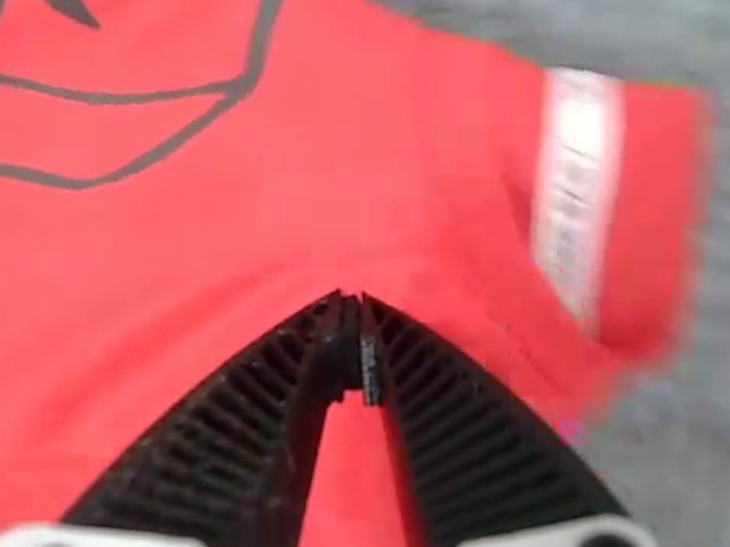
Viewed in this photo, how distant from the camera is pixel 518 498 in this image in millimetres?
87

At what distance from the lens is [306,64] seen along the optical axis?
0.15m

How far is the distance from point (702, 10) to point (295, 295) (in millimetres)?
110

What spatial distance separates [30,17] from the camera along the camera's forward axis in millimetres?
148

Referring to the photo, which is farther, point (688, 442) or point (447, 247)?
point (688, 442)

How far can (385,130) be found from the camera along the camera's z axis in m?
0.15

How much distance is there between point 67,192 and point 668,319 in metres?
0.14

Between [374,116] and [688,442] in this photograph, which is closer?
[374,116]

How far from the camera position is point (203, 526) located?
84mm

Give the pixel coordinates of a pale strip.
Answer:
(577, 186)

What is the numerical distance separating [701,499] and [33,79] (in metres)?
0.20

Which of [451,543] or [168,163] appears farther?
[168,163]

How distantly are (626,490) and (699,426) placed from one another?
0.03 meters

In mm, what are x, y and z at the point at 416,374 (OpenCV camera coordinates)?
(8, 16, 113)

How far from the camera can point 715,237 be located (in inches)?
6.54

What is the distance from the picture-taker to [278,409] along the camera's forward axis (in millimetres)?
104

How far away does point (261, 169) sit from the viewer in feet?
0.52

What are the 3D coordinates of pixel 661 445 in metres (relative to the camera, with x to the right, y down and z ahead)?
(0.077, 0.045, 0.184)
